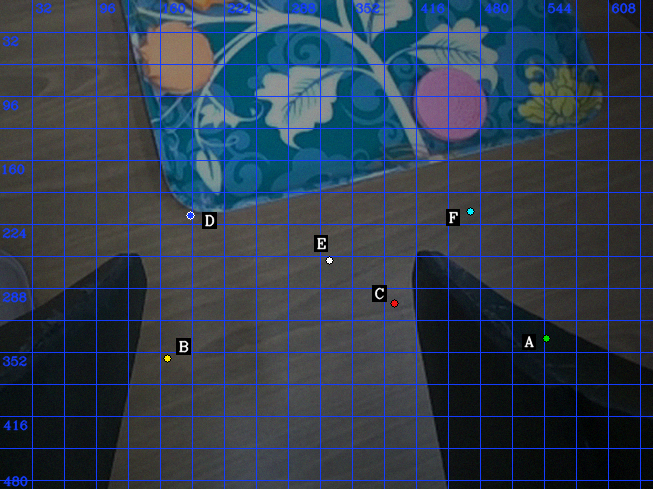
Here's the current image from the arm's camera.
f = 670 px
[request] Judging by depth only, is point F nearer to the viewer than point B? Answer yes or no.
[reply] no
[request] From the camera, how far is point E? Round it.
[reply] 36 cm
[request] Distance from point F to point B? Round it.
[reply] 19 cm
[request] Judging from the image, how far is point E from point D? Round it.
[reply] 8 cm
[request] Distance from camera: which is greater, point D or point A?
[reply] point D
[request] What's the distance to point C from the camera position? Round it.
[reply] 37 cm
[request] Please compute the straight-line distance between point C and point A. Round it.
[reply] 27 cm
